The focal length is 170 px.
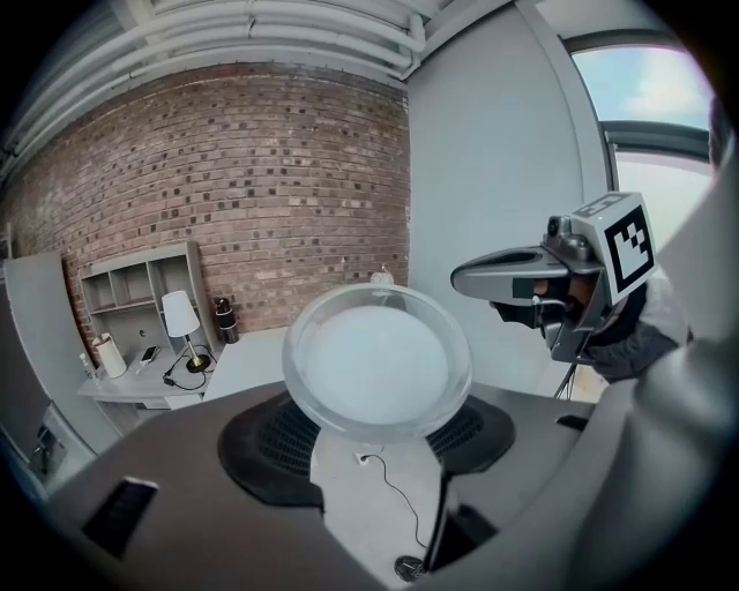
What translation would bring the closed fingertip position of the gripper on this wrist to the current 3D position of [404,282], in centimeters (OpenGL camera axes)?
(26.8, 14.4, -126.6)

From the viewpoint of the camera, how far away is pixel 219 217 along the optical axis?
2.366ft

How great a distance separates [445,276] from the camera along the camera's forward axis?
1060mm

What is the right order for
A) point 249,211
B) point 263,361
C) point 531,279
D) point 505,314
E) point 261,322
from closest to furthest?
point 531,279 < point 505,314 < point 263,361 < point 249,211 < point 261,322

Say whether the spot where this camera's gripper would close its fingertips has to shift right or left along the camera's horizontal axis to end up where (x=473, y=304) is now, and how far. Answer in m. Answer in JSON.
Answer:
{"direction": "right", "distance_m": 0.579}

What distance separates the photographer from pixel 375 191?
1066 mm

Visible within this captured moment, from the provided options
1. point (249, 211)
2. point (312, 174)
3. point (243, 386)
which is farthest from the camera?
point (312, 174)

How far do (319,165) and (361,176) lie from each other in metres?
0.277

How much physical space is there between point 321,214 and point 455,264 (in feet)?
2.807

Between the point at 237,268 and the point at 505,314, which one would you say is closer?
the point at 505,314

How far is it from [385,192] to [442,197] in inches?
15.23

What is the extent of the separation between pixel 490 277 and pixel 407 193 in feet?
4.192

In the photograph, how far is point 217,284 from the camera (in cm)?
80.4

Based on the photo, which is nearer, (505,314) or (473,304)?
(505,314)

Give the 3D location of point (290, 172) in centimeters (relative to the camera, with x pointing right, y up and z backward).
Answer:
(-44.9, 68.3, -81.7)

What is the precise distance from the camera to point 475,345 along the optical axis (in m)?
0.910

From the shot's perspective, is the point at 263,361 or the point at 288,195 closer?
the point at 263,361

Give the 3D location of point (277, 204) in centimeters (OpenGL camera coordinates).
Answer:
(-51.4, 49.4, -84.3)

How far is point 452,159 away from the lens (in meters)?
0.843

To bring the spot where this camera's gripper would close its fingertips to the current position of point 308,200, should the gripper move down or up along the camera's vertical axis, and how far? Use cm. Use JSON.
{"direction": "up", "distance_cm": 59.5}

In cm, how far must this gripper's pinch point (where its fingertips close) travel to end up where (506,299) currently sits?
12.0

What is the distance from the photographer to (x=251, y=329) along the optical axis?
3.122ft

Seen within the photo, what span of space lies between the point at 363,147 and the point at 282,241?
0.802m

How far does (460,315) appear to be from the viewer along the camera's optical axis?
99.2cm

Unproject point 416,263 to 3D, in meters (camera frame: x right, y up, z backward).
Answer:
(0.344, 0.224, -1.271)

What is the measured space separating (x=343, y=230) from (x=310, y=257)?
27.1 centimetres

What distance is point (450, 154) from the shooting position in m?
0.838
